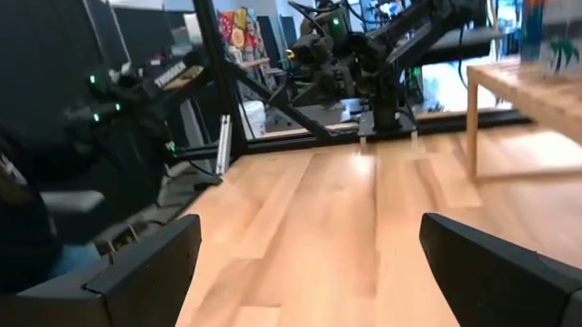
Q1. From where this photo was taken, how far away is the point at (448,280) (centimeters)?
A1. 9.1

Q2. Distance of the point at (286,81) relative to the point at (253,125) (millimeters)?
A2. 306

